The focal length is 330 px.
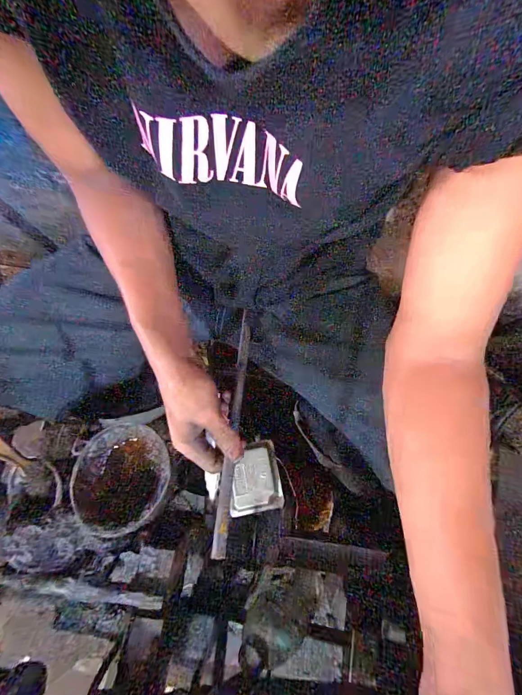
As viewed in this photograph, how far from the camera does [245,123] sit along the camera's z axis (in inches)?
10.15

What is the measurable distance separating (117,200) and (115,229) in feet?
0.094

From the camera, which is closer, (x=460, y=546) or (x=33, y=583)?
(x=460, y=546)

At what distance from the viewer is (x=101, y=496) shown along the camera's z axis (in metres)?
0.407

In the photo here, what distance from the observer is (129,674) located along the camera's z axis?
0.330 m

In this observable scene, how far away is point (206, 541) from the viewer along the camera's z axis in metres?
0.404

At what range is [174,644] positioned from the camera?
35.0cm

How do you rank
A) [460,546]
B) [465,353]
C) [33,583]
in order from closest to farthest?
1. [460,546]
2. [465,353]
3. [33,583]

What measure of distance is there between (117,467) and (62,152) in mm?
357

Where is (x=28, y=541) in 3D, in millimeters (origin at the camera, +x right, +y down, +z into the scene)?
(-266, 222, 383)

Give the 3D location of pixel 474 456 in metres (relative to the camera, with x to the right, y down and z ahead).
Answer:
(0.161, 0.082, 0.252)

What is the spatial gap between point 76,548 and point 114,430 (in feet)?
0.447

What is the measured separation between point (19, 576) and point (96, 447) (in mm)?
147

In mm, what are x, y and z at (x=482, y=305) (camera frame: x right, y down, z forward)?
(165, -32, 250)

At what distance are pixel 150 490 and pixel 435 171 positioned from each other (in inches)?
17.21

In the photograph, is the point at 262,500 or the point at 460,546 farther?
the point at 262,500

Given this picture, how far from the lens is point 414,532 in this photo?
0.843 feet

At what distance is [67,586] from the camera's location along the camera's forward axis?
370 millimetres

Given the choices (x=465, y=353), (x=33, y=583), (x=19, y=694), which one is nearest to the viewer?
(x=465, y=353)

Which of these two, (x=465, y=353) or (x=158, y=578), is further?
(x=158, y=578)

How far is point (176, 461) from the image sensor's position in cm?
42.8

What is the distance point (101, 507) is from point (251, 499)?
179mm

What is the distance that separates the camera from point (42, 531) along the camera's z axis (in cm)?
38.6
